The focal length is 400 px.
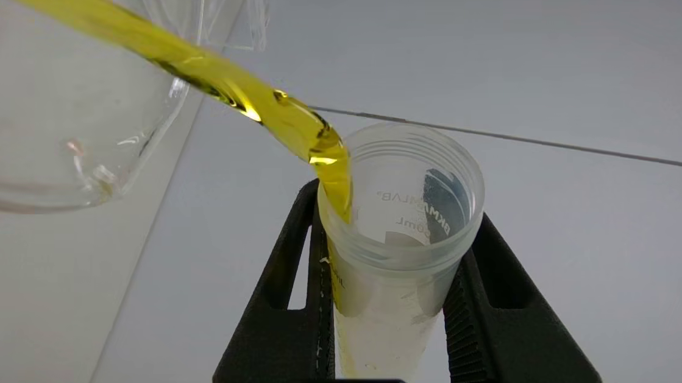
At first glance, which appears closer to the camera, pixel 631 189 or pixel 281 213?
pixel 281 213

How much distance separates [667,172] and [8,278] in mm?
492

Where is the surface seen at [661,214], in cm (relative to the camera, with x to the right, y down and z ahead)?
(28.2, 2.0, 33.9)

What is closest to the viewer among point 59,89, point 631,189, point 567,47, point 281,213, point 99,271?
point 59,89

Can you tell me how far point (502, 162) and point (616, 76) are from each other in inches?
7.19

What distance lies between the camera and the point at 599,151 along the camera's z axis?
375 millimetres

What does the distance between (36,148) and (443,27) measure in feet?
1.327

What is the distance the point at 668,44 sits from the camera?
0.448 meters

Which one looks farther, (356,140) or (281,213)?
(281,213)

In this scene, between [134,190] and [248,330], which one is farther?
[134,190]

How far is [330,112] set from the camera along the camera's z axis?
0.385 m

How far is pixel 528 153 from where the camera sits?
0.373 meters

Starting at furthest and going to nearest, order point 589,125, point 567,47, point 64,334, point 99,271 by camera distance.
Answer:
1. point 567,47
2. point 589,125
3. point 99,271
4. point 64,334

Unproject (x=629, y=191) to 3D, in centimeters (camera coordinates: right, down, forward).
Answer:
(26.2, 0.0, 35.1)

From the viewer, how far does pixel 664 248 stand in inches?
12.78

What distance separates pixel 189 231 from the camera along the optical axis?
315 mm

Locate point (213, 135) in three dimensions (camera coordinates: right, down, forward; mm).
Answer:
(-115, -50, 363)

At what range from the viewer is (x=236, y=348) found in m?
0.097

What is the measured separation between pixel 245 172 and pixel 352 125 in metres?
0.109

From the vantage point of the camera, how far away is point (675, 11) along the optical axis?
478 mm

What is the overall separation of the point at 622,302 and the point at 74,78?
40.0cm

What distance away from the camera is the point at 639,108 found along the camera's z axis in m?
0.400

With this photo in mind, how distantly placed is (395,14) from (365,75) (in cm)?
10.4
